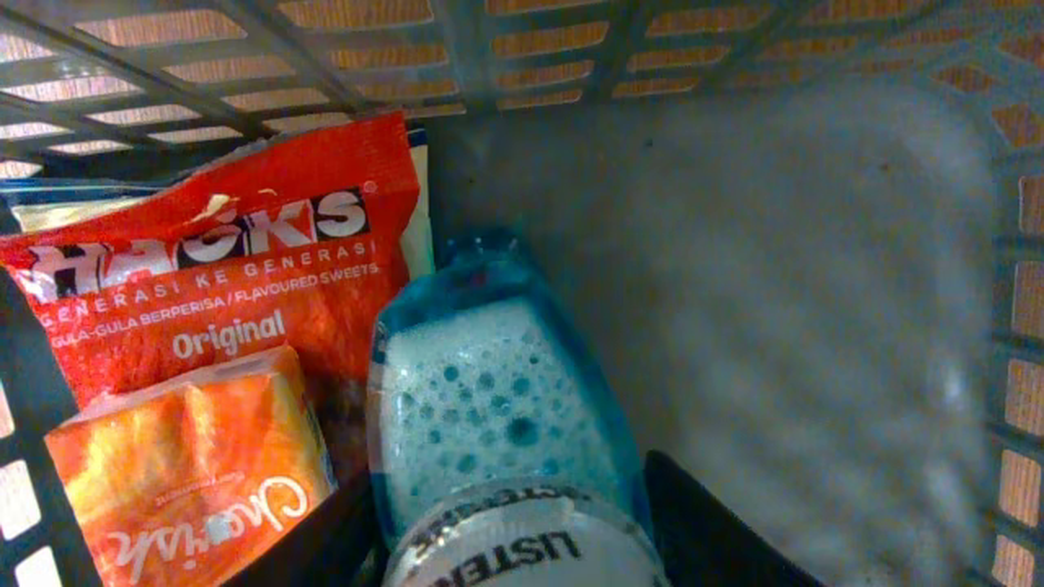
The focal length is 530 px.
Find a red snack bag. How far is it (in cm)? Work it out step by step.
Position in the image: (196, 278)
Opposite edges: (54, 351), (405, 232)
Size in the image = sqrt((405 - 54)^2 + (351 - 232)^2) = 371 px
Real size ≈ 9.2 cm
Depth = focal length * real size / size in the image = 530 * 9.2 / 371 = 13.1 cm
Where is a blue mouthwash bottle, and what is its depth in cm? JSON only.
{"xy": [482, 392], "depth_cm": 8.4}
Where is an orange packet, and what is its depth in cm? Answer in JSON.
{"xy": [188, 473], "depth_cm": 12.3}
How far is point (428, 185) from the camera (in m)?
0.169
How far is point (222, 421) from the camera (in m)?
0.122
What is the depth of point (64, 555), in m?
0.179
